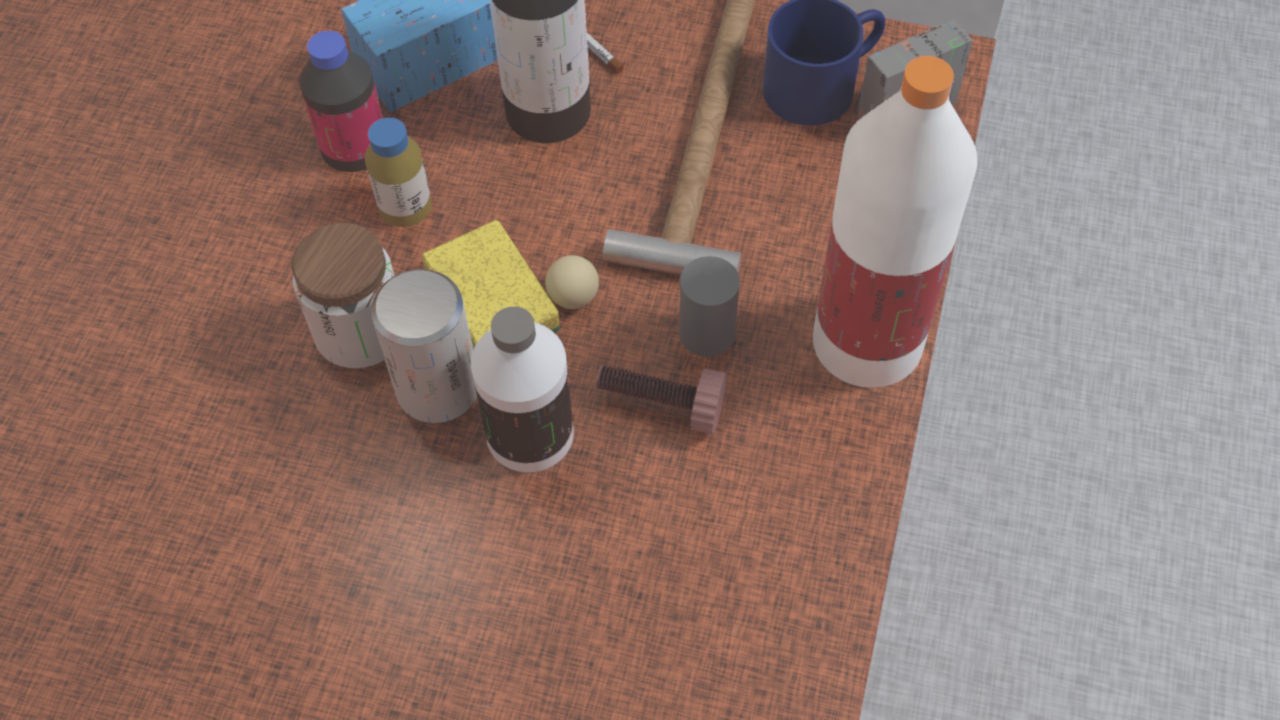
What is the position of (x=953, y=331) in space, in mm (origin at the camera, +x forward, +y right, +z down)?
(2040, 437, -40)

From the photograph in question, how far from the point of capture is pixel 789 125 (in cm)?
128.5

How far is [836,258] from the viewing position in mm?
1044

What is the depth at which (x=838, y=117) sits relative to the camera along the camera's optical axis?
1289 millimetres

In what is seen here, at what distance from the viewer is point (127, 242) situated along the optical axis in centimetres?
122.9

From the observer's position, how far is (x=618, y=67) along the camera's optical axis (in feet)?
4.301

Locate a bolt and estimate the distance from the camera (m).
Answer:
[672,393], 1.112 m

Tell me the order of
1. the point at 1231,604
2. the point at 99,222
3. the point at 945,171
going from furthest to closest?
the point at 1231,604 → the point at 99,222 → the point at 945,171

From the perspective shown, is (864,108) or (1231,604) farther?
(1231,604)

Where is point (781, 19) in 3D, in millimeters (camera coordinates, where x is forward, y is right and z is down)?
(1267, 122, -295)

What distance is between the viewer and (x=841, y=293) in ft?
3.490

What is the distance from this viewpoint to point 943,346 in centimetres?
202.7

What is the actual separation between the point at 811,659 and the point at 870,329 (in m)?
0.243

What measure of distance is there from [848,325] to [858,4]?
0.709m

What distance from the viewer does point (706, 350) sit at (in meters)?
1.156

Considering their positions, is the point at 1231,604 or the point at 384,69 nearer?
the point at 384,69

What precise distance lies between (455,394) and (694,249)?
231mm

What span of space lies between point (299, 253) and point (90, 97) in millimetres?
358
